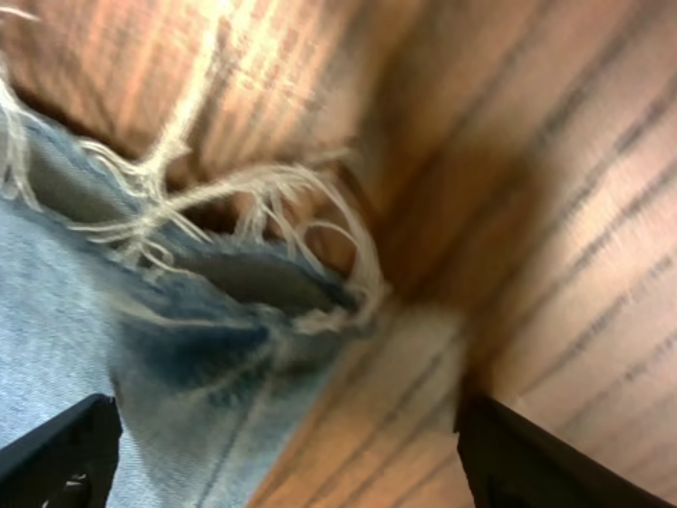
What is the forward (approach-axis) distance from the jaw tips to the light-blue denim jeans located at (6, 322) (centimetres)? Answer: 1.2 centimetres.
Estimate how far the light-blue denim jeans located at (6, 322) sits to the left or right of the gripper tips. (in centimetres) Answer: Left: 6.2 centimetres.
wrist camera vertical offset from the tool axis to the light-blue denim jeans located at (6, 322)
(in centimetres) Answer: Up: 1.6 centimetres.
